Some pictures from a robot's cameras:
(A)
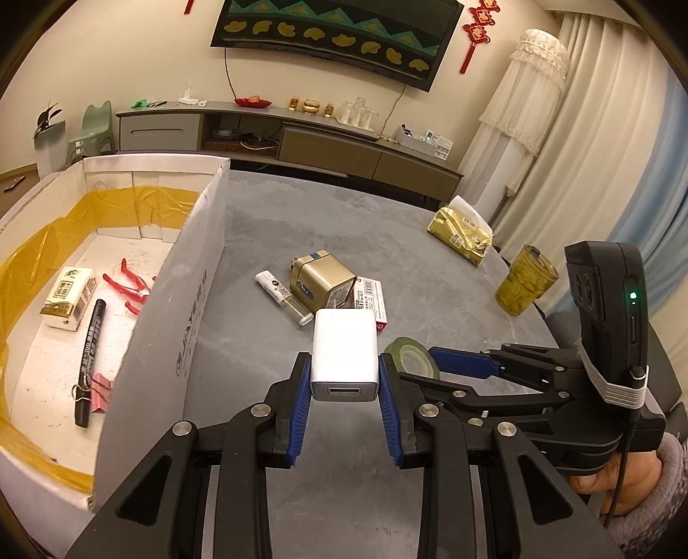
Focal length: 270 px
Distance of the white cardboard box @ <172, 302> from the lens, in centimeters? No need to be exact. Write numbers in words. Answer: thirteen centimetres
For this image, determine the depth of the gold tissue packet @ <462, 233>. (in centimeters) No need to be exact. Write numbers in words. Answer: forty-nine centimetres
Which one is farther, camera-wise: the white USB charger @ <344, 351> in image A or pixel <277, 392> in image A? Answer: the white USB charger @ <344, 351> in image A
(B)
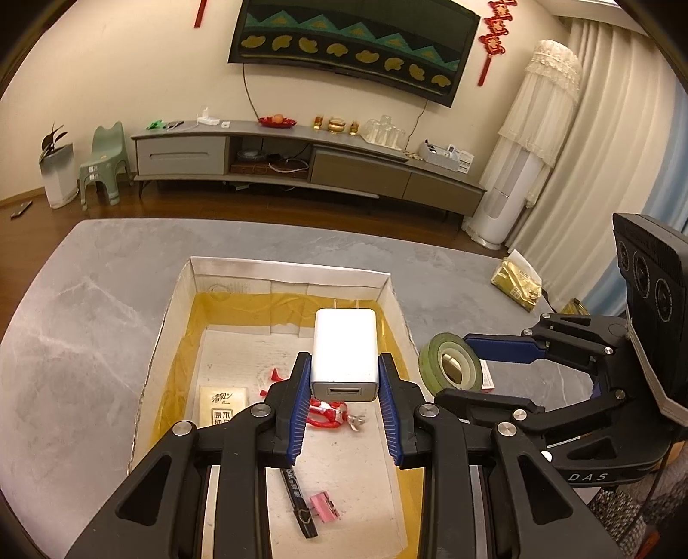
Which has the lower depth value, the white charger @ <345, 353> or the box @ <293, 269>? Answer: the white charger
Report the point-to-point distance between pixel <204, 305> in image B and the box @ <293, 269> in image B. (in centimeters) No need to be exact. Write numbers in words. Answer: twelve centimetres
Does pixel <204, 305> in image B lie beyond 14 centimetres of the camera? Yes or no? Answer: yes
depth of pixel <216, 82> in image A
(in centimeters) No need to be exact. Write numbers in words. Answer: one hundred fifteen centimetres
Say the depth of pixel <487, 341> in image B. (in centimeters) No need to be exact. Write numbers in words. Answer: fifteen centimetres
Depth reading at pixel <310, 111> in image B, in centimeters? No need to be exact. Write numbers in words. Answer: one hundred thirty-eight centimetres
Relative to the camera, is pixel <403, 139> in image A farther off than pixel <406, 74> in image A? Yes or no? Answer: yes
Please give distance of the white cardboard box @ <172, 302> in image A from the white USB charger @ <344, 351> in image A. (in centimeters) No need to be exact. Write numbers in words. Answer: eleven centimetres
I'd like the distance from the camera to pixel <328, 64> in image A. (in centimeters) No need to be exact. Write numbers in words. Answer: one hundred twenty centimetres
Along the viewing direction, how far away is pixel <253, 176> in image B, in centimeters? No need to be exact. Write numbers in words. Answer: one hundred thirty-four centimetres
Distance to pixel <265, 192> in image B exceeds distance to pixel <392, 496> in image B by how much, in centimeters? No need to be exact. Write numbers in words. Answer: one hundred thirty-five centimetres
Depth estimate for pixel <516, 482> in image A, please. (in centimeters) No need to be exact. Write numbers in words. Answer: four centimetres
